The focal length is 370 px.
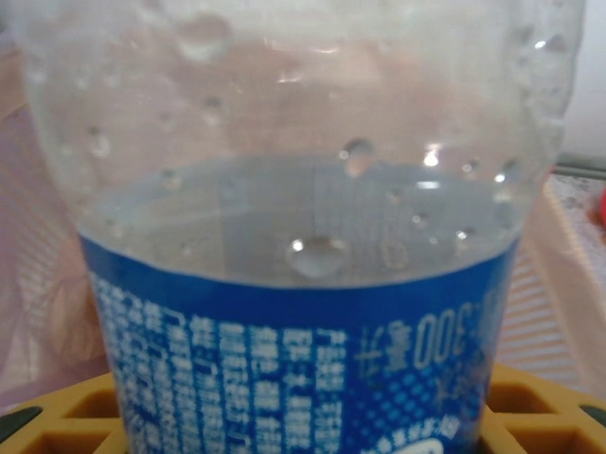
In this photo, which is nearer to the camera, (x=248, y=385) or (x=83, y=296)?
(x=248, y=385)

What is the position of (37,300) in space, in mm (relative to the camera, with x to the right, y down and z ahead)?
(-124, 35, 175)

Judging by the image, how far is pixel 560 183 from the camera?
613mm

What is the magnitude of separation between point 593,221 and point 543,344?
0.558 m

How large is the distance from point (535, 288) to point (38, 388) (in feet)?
0.790

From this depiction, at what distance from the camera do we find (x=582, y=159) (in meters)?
0.674

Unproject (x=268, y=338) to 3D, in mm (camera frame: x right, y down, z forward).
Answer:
(-3, 9, 31)

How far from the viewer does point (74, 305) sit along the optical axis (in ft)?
0.697

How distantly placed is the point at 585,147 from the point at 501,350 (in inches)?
24.75

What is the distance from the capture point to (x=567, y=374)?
15.9 centimetres

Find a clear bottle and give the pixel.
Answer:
[303,236]

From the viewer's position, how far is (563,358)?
161 millimetres

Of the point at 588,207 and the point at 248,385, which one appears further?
the point at 588,207

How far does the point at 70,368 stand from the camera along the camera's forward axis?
207 mm

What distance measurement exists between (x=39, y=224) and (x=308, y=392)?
0.178 meters

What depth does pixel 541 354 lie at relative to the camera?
17.1 centimetres

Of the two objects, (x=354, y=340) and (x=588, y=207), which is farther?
(x=588, y=207)

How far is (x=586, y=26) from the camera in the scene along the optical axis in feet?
1.412
